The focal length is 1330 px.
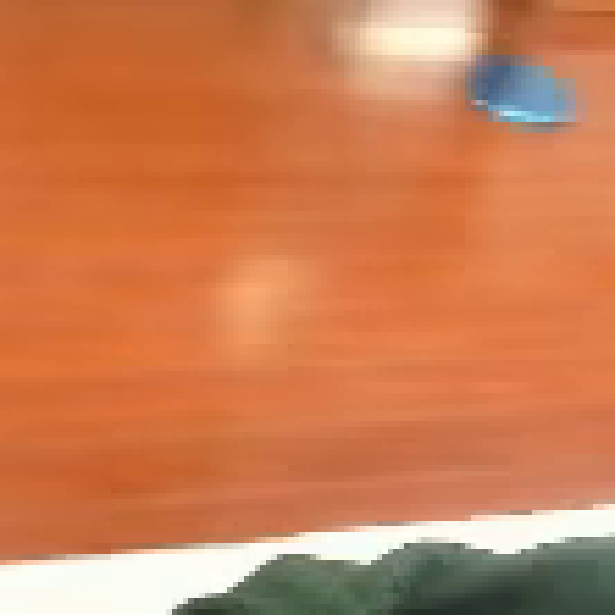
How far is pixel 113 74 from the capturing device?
1216mm

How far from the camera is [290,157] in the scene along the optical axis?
46.21 inches

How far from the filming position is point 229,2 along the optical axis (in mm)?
1339

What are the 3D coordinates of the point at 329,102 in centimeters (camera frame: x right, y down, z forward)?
(2.1, -18.7, 124.7)

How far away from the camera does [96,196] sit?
1088 millimetres

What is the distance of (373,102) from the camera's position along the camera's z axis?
1.261 m

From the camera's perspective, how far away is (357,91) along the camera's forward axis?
4.157 ft

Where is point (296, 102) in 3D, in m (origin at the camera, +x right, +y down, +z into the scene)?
(-0.010, -0.185, 1.237)

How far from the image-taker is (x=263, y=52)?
128.6cm

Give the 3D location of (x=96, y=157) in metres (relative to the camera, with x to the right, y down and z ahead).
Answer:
(-0.174, -0.123, 1.124)

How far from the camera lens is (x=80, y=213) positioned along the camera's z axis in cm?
106.9

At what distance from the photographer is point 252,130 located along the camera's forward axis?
1.193 m
